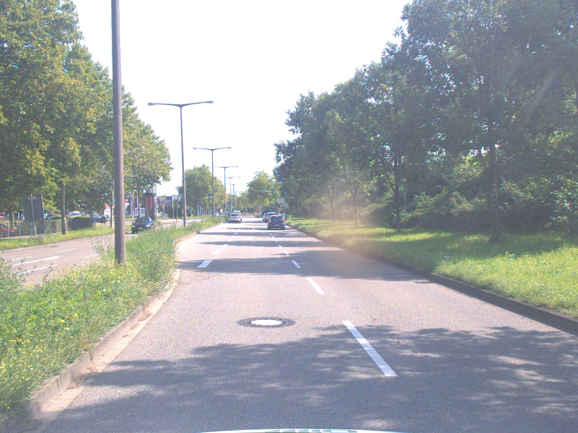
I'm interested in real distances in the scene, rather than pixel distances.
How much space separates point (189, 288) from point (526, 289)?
6440 millimetres

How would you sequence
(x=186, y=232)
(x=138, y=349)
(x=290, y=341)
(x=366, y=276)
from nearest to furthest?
1. (x=138, y=349)
2. (x=290, y=341)
3. (x=366, y=276)
4. (x=186, y=232)

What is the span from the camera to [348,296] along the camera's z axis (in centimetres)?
1115

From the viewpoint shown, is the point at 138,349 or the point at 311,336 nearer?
the point at 138,349

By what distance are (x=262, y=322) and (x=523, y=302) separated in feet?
14.7

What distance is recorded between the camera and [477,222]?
2838 centimetres

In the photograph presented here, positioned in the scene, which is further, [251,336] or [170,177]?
[170,177]

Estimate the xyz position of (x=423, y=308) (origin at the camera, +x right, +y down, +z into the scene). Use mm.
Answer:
(2262, 1471, 9837)

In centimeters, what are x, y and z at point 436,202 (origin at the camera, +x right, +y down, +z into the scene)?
(947, -83, 3769)

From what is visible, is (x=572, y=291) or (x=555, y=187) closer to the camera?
(x=572, y=291)

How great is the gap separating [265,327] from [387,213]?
38.3 metres

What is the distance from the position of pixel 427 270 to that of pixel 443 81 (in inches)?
270

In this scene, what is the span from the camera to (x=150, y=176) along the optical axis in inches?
2952

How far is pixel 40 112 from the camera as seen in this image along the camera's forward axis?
98.4 ft

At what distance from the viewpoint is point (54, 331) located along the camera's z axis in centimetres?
548

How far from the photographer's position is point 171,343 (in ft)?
22.8

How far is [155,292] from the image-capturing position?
32.1 feet

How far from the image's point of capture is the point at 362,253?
23.9 m

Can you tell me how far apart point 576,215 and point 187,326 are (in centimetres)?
1800

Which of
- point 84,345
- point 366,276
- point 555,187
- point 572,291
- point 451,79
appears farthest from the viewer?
point 555,187

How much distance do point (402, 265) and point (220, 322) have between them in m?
10.2

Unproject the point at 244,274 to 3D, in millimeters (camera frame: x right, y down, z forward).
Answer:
(-1159, 1430, 14970)

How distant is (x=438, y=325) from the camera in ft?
26.9
